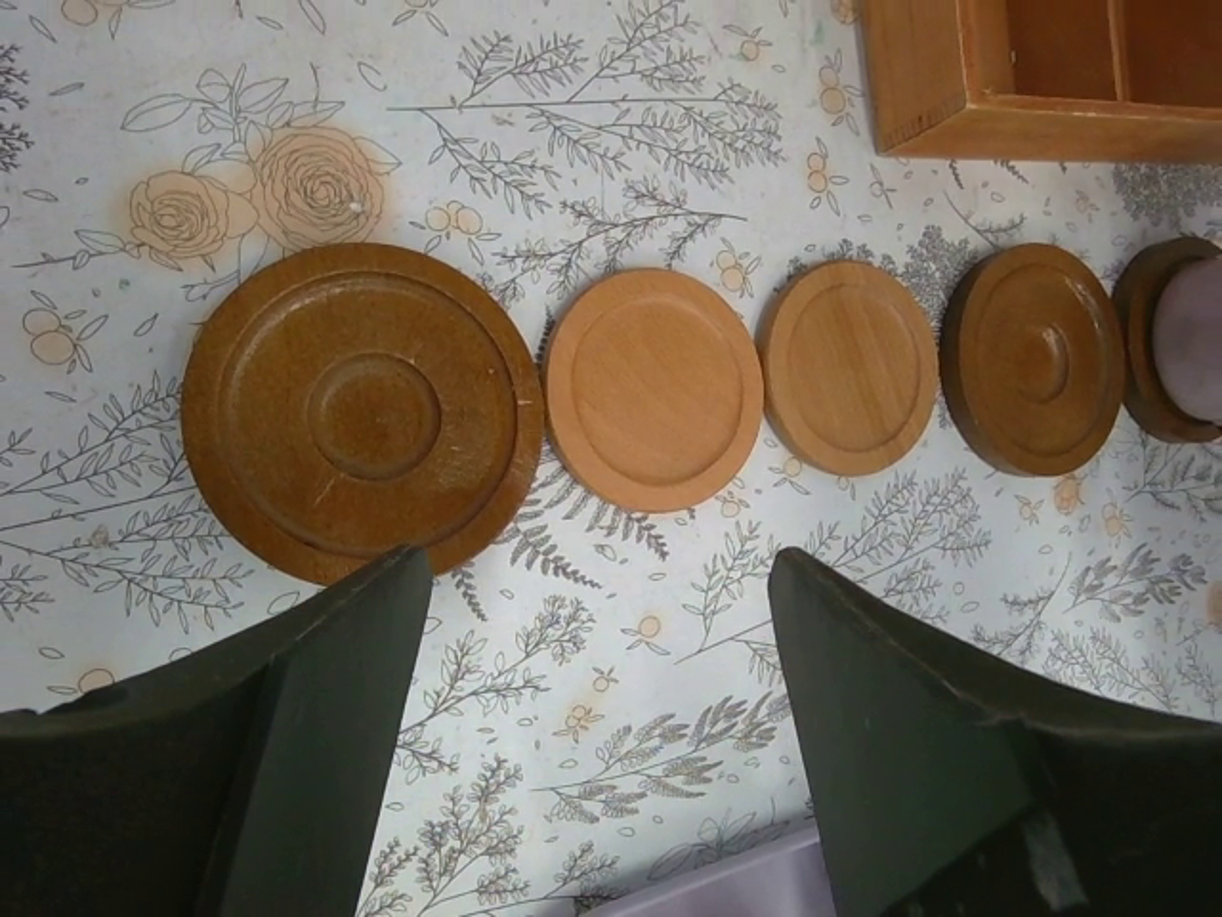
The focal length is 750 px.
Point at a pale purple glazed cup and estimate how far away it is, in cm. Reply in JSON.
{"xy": [1190, 306], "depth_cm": 35.4}
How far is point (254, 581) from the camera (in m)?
0.23
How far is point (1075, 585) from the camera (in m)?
0.37
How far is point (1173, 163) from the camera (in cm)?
39.4
